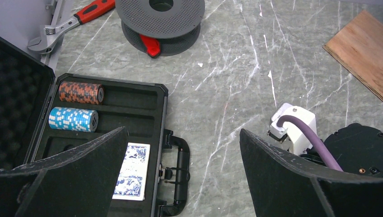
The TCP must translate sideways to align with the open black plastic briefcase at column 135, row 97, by 10.8 centimeters to the left.
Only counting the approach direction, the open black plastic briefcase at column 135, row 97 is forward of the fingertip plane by 18.7 centimeters.
